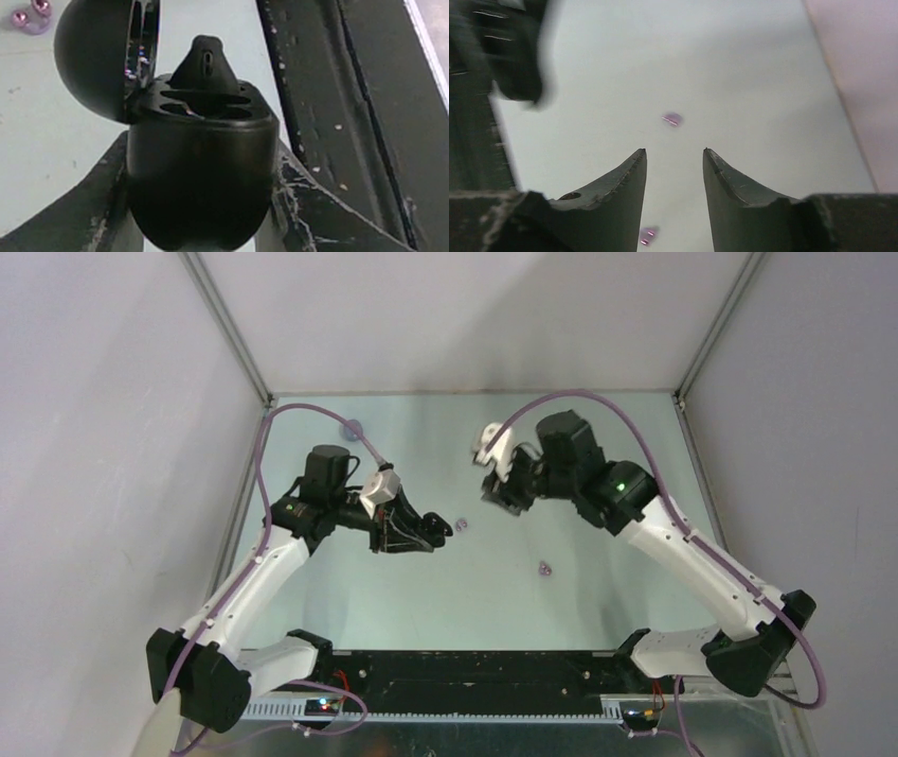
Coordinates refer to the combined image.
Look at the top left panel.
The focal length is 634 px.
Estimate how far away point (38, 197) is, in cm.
39.0
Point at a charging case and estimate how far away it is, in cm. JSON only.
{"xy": [201, 210], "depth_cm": 9.4}
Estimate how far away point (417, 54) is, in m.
0.490
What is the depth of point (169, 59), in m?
0.458
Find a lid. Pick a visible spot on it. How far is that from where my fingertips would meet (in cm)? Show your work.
Where the fingertips would meet: at (204, 151), depth ≈ 14.9 cm
Lid: at (106, 49), depth ≈ 9.7 cm
Forward = object depth − fingertip depth = 9.7 − 14.9 = -5.2 cm
Right of the fingertips ≈ -1.5 cm
Down from the fingertips ≈ -2.2 cm
Distance = √(forward² + right² + down²) = √((-5.2)² + (-1.5)² + (-2.2)²) = 5.8 cm
